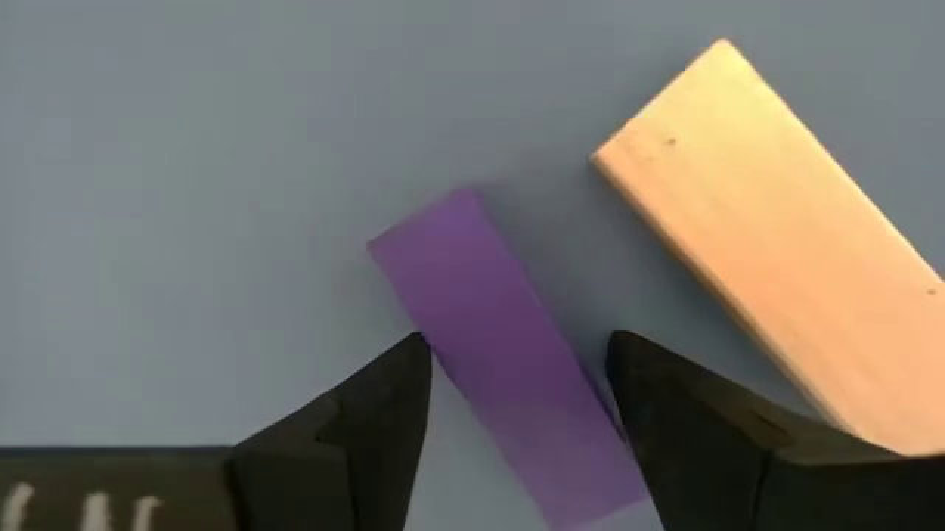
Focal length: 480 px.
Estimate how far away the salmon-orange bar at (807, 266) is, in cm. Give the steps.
Real span ~ 3.1 cm
Edge pixels: (745, 322), (874, 206)
Span in pixels = sqrt((874 - 745)**2 + (322 - 206)**2) = 173 px
Distance = focal length * real span / span in pixels = 480 * 3.1 / 173 = 8.6 cm
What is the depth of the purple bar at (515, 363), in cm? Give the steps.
Real span ~ 2.4 cm
Edge pixels: (464, 396), (561, 336)
Span in pixels = sqrt((561 - 464)**2 + (396 - 336)**2) = 114 px
Distance = focal length * real span / span in pixels = 480 * 2.4 / 114 = 10.1 cm
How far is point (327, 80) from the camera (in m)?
0.111
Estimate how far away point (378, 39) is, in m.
0.107
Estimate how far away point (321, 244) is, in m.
0.118
